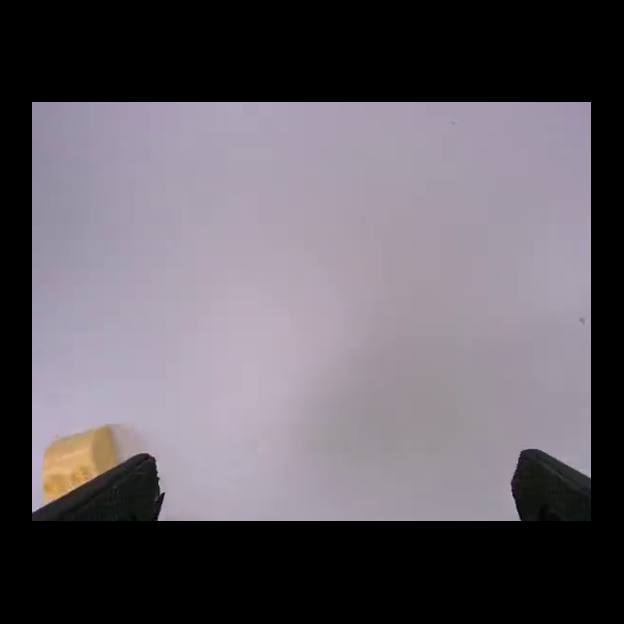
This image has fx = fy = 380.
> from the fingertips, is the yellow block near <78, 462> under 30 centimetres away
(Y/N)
Y
